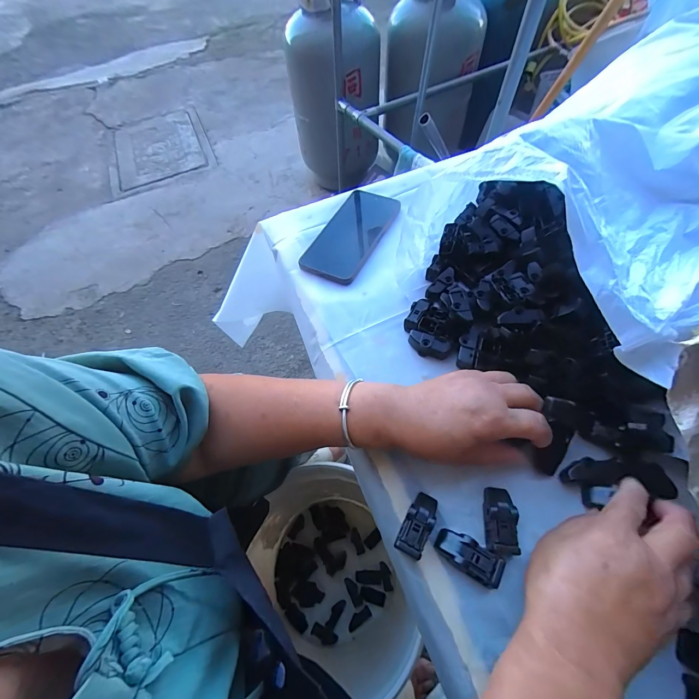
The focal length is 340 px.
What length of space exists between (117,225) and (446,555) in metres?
1.532

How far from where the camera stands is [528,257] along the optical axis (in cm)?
35.7

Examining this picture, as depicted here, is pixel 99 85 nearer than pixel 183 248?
No

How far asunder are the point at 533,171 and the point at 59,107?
8.381 ft

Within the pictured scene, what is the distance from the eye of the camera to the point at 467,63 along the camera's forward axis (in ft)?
3.337

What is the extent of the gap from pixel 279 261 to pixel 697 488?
466 millimetres

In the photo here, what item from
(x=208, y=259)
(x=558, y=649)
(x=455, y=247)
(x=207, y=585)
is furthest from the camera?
(x=208, y=259)

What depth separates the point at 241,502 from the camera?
1.305 feet

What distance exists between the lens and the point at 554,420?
29.9 cm

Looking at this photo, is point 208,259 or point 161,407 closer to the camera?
point 161,407

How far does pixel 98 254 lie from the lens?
4.095 feet

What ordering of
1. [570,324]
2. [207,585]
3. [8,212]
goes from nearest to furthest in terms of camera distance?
[207,585], [570,324], [8,212]

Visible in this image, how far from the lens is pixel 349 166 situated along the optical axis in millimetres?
1242

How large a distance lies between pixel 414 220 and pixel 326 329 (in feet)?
0.504

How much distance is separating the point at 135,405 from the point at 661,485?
426 mm

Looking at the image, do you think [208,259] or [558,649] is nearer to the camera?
[558,649]

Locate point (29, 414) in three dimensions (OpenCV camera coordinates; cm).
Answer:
(-17.9, 3.6, 18.8)

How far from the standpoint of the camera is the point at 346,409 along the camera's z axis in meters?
0.282

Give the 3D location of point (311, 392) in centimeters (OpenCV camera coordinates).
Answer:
(-3.4, 3.8, 30.1)

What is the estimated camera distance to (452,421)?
0.865 feet

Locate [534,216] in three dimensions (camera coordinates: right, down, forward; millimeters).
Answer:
(222, -160, 404)

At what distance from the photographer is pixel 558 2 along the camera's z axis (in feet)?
3.551

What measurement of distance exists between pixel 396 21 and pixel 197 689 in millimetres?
1459
